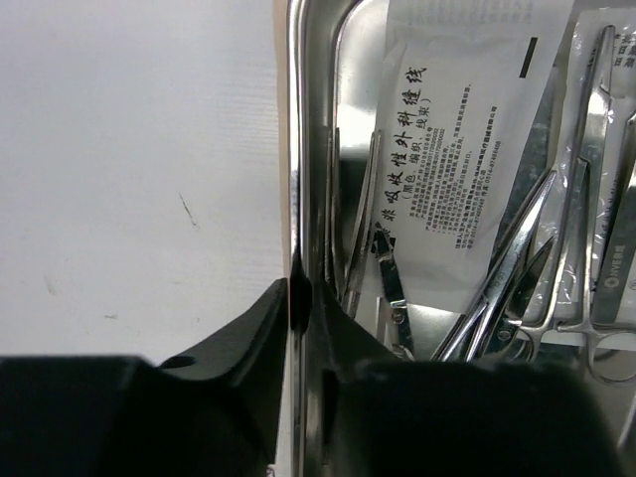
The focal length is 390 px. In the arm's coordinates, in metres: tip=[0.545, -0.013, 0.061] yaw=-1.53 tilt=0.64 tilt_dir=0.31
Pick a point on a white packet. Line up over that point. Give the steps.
White packet: pixel (467, 67)
Spot straight below the gripper: (302, 287)
Error right in the picture ≈ 0.055 m
Error up in the picture ≈ 0.080 m
Picture right, in the arm's axes = (cos(yaw), sin(yaw)) = (cos(-1.53), sin(-1.53)) = (0.041, -0.999)
Picture up, in the arm's axes = (-sin(yaw), cos(yaw)) = (0.999, 0.041)
Move = error right × picture right + error up × picture up = 0.055 × (0.041, -0.999) + 0.080 × (0.999, 0.041) = (0.082, -0.052) m
Target = tip + move = (0.545, -0.013) + (0.082, -0.052) = (0.627, -0.065) m
Distance to move = √(0.082² + (-0.052)²) = 0.097 m
Lined up before the move (within 0.02 m)? 0.097 ≥ 0.02, so no
